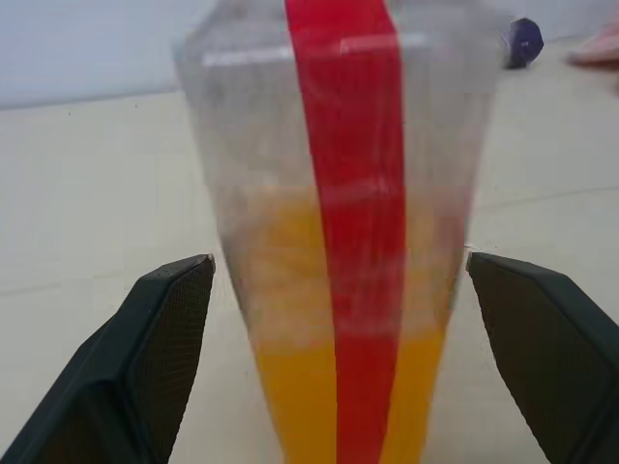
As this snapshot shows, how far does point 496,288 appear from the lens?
88 mm

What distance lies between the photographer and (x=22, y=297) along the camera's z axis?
213 mm

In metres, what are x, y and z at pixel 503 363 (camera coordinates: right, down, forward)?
(0.043, 0.029, 0.085)

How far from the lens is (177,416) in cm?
7.2

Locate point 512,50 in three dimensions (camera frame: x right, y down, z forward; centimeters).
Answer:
(24.8, -22.6, 46.6)

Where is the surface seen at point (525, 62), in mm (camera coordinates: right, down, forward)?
(274, -219, 482)

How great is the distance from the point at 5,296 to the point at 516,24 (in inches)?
23.24

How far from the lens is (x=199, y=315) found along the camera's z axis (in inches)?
3.52

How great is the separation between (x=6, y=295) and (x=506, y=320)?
0.838 ft

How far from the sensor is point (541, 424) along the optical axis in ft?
0.233

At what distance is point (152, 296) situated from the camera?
2.76 inches

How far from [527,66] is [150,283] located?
0.597 m

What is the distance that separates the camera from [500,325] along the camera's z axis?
86mm

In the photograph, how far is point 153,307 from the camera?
6.7 centimetres

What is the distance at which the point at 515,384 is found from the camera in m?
0.080
